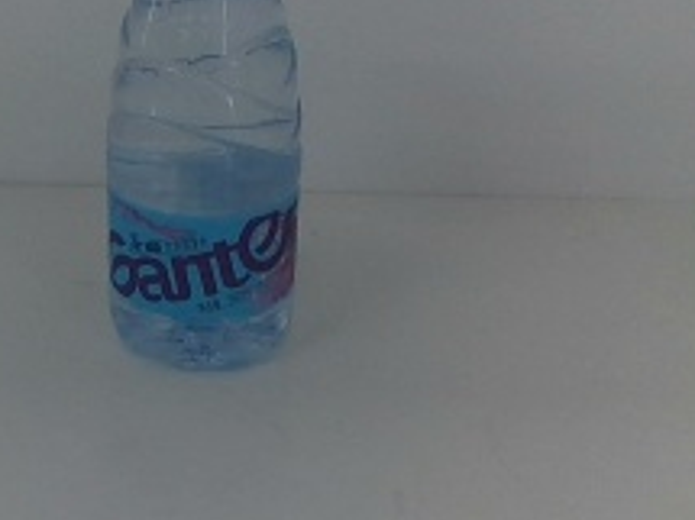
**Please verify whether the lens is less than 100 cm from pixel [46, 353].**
Yes.

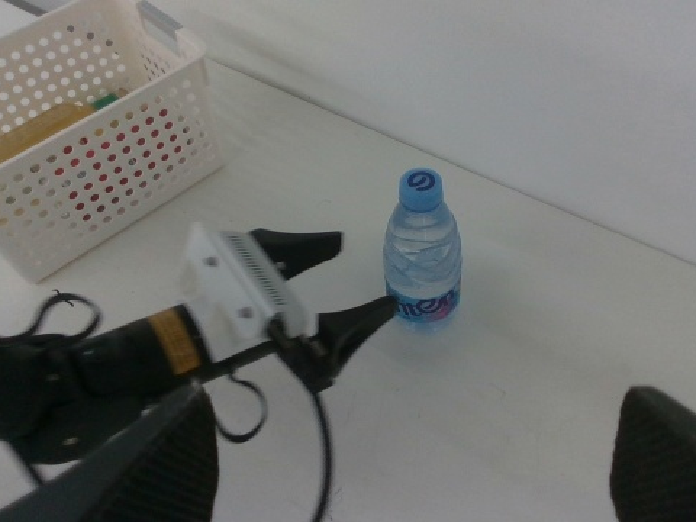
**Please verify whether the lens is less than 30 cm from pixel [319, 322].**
No.

